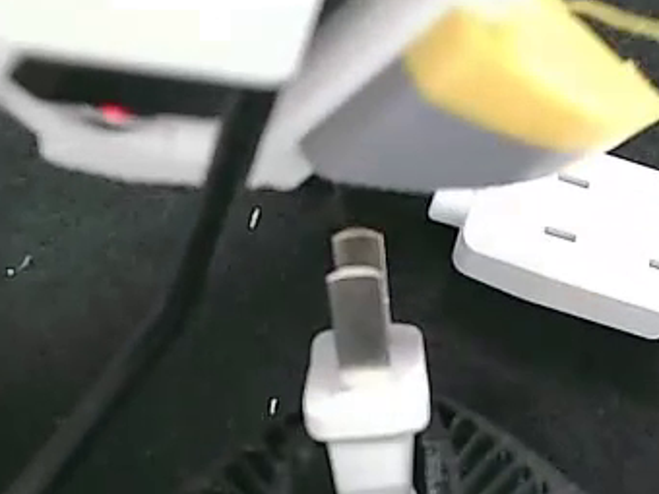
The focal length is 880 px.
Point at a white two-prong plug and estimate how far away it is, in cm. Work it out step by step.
Pixel: (361, 388)
Opposite edges: (305, 423), (429, 423)
Apparent size = 429 - 305 = 124 px
True size ≈ 1.6 cm
Depth = focal length * true size / apparent size = 880 * 1.6 / 124 = 11.4 cm
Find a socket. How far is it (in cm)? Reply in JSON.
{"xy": [584, 243], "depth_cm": 16.9}
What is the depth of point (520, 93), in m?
0.089
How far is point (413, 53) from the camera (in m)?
0.083
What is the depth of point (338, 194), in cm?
18.4
